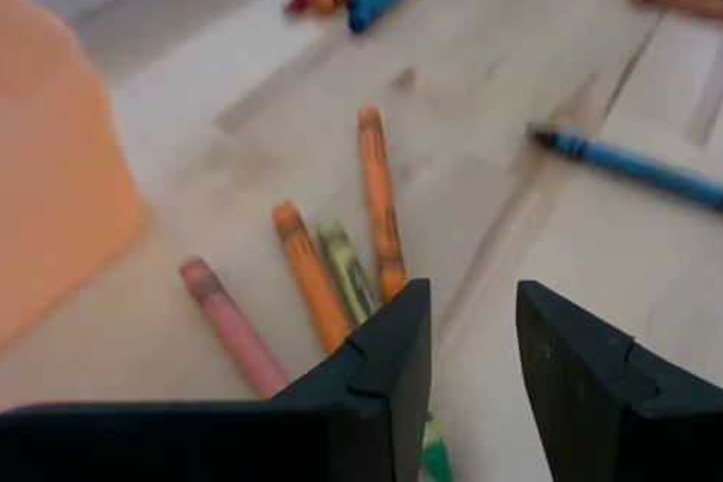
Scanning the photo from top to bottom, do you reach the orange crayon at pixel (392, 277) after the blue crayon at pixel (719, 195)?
yes

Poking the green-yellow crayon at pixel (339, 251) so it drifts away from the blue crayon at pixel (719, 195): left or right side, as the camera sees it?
right

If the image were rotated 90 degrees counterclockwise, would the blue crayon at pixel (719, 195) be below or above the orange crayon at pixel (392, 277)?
above

